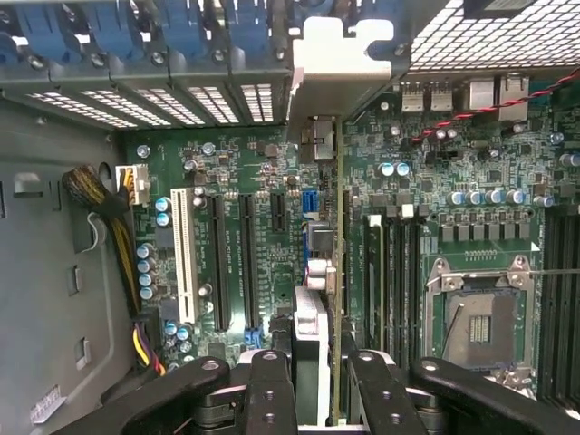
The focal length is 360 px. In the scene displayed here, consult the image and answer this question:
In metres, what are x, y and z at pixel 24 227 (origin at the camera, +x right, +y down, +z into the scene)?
(-0.109, 0.002, 0.145)

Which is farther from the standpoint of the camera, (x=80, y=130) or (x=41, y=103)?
(x=80, y=130)

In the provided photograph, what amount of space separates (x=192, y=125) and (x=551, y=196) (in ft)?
0.79

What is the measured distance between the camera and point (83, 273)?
0.19m

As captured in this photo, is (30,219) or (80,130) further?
(80,130)

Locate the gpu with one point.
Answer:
(338,273)

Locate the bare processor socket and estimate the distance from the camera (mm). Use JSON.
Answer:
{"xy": [476, 317], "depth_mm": 245}

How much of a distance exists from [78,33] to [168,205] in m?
0.12

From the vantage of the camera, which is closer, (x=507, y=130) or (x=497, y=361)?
(x=507, y=130)

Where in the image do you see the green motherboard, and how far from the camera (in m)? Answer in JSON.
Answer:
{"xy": [273, 164], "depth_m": 0.232}

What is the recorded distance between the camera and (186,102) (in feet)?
0.53

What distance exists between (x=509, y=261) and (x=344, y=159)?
134mm

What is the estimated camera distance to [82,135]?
7.45 inches

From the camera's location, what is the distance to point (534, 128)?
0.23 m

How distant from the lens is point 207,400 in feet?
0.31

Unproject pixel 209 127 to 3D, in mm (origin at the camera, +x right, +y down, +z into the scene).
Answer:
(-51, -60, 228)

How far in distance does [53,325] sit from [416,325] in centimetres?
21.2

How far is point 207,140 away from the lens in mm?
229

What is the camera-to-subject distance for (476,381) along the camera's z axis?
0.306 ft

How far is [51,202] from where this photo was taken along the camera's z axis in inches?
6.39
